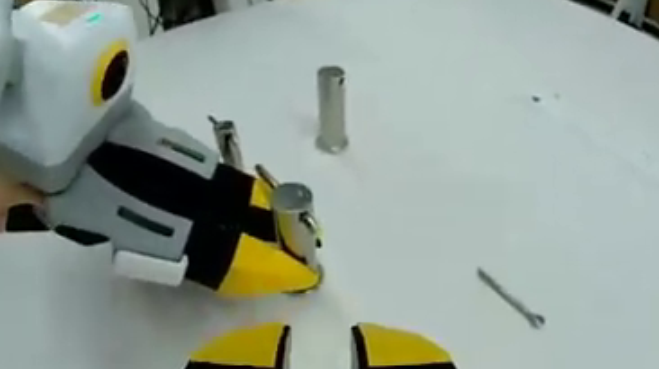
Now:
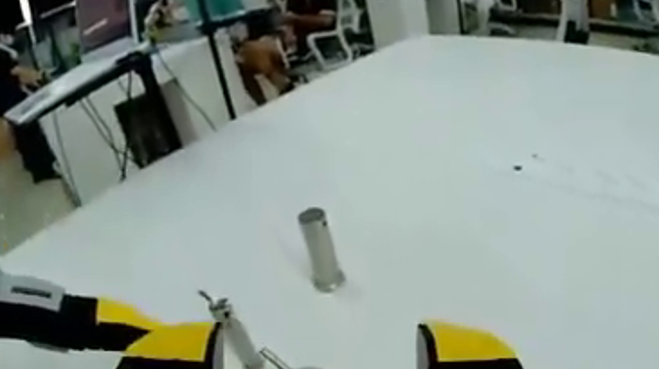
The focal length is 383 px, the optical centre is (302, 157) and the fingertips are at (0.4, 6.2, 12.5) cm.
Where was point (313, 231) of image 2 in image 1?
[329, 88]
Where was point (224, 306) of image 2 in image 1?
[226, 128]
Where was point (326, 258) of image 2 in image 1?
[335, 120]
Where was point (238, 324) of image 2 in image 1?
[237, 148]
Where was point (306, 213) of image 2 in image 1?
[326, 69]
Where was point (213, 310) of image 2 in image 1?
[216, 130]
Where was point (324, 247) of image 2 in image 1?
[336, 109]
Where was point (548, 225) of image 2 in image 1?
[552, 159]
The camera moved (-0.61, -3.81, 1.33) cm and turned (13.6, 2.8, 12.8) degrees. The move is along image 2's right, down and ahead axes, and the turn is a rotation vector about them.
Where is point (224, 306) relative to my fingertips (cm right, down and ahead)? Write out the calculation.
In image 1: (226, 128)
Lens distortion: too large to triangulate
Depth by eye: about 19.9 cm
Right of the camera: about -4.3 cm
Down from the camera: about 8.4 cm
Offset = (right, down, depth) - fingertips = (-4.3, 8.4, 19.9) - (0.4, 6.2, 12.5) = (-4.7, 2.2, 7.4) cm
If I closed now, would that point be between the fingertips? no
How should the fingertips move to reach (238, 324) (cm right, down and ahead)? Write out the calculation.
In image 1: (237, 148)
Lens distortion: too large to triangulate
Depth by eye: about 20.5 cm
Right of the camera: about -3.7 cm
Down from the camera: about 9.7 cm
Offset = (right, down, depth) - fingertips = (-3.7, 9.7, 20.5) - (0.4, 6.2, 12.5) = (-4.1, 3.5, 8.0) cm
If I closed now, would that point be between the fingertips? no
